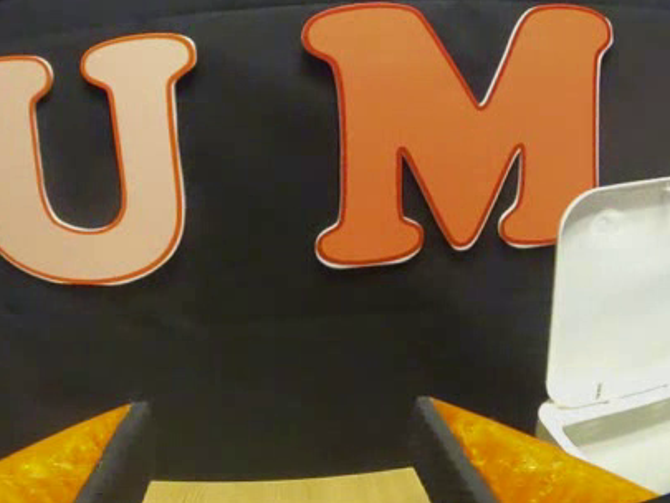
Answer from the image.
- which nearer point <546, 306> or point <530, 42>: point <530, 42>
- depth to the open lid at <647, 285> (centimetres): 39
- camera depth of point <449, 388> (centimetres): 69
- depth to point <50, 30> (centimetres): 51
